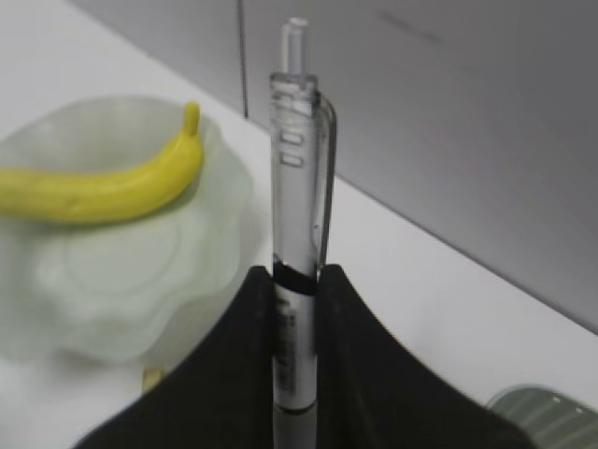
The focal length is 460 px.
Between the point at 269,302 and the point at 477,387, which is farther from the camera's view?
the point at 477,387

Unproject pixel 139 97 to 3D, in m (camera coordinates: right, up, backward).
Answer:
(-0.139, 0.095, -0.397)

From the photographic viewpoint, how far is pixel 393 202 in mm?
391

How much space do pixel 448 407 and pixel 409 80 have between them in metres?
0.269

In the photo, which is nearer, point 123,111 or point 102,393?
point 102,393

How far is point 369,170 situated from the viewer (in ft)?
1.271

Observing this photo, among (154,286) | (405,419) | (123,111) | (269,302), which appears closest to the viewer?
(405,419)

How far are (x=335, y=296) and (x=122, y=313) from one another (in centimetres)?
28.6

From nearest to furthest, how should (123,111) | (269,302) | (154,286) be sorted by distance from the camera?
(269,302), (154,286), (123,111)

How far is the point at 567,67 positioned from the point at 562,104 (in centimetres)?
2.1

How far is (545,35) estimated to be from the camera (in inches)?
9.09

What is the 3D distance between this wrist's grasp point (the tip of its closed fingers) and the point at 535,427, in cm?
19.1

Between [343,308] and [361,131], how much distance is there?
0.285 meters

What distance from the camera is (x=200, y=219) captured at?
1.279 ft

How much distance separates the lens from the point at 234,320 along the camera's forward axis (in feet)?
0.296

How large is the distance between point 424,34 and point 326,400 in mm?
237

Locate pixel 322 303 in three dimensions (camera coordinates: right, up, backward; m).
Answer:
(0.005, -0.021, -0.101)

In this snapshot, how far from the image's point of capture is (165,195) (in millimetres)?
380

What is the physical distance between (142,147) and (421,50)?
0.832ft

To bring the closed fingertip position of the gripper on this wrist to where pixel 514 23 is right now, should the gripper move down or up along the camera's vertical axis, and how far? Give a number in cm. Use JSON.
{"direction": "up", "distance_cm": 12.0}

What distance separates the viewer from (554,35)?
22.8cm

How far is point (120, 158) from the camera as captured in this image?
41.3 centimetres

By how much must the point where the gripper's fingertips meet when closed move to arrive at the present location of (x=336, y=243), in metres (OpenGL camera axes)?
(0.031, -0.004, -0.255)

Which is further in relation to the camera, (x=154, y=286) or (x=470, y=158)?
(x=154, y=286)

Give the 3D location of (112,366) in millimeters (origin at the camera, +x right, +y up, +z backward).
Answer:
(-128, -108, -314)

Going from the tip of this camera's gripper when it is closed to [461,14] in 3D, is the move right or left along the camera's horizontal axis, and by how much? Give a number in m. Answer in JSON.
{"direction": "right", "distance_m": 0.089}

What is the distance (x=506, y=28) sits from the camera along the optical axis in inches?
9.52
